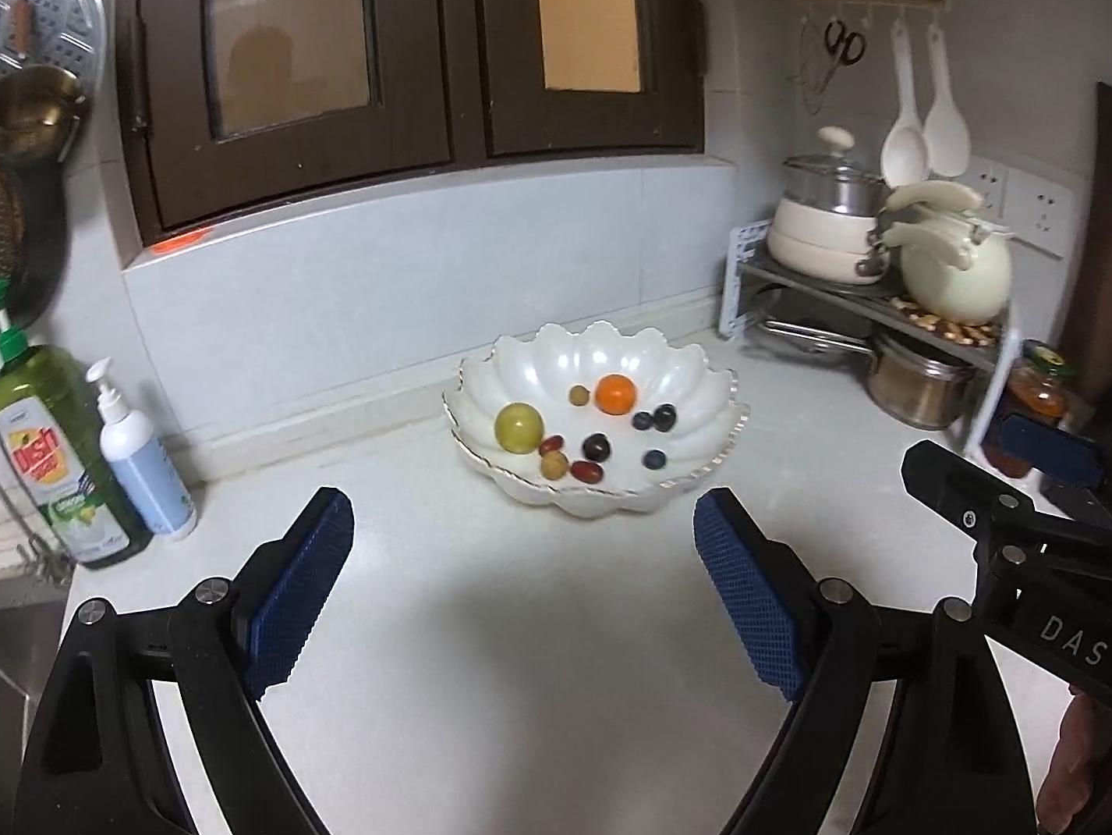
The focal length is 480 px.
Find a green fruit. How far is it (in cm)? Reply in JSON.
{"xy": [518, 425], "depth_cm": 44.3}
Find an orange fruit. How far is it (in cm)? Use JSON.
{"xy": [613, 393], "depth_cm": 49.4}
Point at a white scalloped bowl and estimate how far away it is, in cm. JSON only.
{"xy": [535, 372], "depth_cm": 54.0}
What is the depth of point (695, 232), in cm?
62.3
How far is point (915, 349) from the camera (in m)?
0.410
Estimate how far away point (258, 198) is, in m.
0.425
